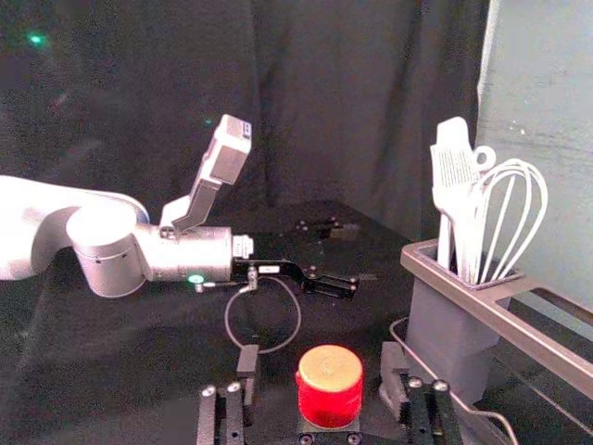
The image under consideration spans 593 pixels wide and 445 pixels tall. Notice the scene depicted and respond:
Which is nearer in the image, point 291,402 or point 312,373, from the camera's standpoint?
point 312,373

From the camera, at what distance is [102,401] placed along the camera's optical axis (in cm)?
35.1

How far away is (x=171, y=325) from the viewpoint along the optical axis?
455mm

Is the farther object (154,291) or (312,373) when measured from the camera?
(154,291)

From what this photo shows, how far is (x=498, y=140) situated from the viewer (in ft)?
2.647

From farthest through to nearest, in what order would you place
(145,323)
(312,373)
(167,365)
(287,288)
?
(287,288) → (145,323) → (167,365) → (312,373)

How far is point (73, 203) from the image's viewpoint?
13.97 inches

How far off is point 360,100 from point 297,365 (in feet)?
1.998

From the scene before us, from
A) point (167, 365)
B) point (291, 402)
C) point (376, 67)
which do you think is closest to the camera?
point (291, 402)

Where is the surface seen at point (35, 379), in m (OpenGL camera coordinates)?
(-0.271, -0.163, -0.376)

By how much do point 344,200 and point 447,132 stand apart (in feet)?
2.026

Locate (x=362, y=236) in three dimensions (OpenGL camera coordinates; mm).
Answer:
(129, -26, -703)

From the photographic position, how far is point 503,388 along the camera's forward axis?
368 mm

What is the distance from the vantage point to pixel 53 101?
2.079ft

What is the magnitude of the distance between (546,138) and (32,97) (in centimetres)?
95.3

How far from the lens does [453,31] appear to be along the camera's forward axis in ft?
2.512

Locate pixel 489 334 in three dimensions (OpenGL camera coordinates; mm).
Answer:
(143, -82, -267)

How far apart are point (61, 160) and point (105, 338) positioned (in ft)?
1.342

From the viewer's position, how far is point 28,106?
2.051 feet

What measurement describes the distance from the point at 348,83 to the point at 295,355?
59.7 centimetres

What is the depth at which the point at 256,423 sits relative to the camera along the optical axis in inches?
12.93

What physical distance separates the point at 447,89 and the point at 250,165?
0.469m

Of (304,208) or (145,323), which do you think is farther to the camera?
(304,208)
